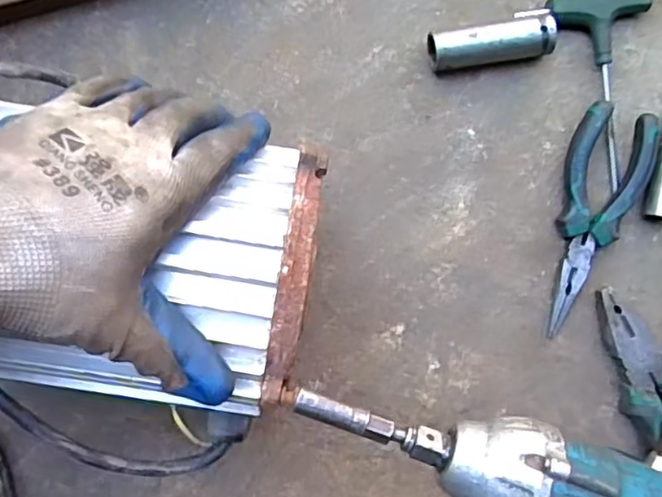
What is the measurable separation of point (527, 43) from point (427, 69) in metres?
0.065

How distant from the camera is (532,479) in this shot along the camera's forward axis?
0.291 meters

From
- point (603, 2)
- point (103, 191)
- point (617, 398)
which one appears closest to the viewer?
point (103, 191)

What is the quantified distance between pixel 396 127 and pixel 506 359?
182 millimetres

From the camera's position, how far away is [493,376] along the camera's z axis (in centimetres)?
44.8

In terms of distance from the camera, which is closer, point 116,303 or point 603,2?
point 116,303

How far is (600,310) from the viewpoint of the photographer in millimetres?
439

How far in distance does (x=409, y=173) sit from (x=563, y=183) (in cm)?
10.6

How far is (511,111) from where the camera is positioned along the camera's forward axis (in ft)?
1.406

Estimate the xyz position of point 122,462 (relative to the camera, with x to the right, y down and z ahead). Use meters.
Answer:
(-0.103, 0.106, 0.307)

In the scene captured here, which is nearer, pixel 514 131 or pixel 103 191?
pixel 103 191

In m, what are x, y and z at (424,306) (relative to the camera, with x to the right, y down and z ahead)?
(0.066, 0.041, 0.441)

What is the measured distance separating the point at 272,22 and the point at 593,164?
23.9cm

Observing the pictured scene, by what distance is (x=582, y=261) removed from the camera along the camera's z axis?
430 mm

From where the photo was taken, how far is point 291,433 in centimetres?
44.2

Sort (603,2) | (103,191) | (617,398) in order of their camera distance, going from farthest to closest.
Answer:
1. (617,398)
2. (603,2)
3. (103,191)

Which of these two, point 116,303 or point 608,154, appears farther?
point 608,154

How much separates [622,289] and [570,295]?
40 mm

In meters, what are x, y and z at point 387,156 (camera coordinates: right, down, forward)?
(0.039, -0.063, 0.431)

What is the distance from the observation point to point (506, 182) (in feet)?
1.429

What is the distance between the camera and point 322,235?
0.428m

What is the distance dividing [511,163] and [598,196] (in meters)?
0.064

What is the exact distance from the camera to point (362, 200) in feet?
1.417
